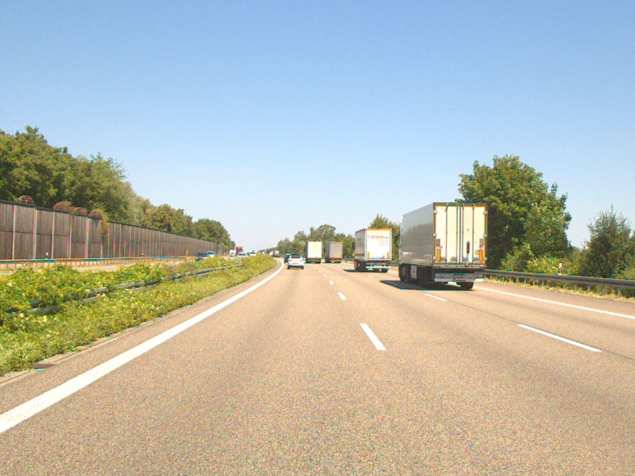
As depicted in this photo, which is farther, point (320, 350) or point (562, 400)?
point (320, 350)

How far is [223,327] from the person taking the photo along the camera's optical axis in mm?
19352

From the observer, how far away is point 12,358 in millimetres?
12206

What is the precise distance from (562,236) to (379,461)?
188ft

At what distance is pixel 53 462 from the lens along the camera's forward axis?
22.0 ft

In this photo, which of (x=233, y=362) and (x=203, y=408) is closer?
(x=203, y=408)

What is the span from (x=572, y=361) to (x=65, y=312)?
1010 cm

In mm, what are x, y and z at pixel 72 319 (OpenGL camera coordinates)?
(-4705, -1497, -17607)

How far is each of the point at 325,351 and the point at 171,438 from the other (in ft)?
23.2

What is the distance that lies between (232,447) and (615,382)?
5746 millimetres

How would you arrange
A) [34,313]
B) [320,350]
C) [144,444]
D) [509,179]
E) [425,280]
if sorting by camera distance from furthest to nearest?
[509,179] → [425,280] → [34,313] → [320,350] → [144,444]

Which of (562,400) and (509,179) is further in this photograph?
(509,179)

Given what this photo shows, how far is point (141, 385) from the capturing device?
1062cm

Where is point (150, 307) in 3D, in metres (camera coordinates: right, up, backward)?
(-4.05, -1.61, -22.10)

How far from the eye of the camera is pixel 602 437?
7581 millimetres

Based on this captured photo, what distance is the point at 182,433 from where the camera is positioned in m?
7.79

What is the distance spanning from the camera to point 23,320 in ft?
50.4

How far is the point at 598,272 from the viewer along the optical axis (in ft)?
148

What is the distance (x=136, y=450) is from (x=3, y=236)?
73.9m

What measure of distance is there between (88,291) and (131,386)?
9983 millimetres

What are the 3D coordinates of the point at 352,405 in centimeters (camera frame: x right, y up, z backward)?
(36, -164, -920)

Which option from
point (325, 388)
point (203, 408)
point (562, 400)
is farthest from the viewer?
point (325, 388)

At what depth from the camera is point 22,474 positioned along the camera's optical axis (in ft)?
20.9
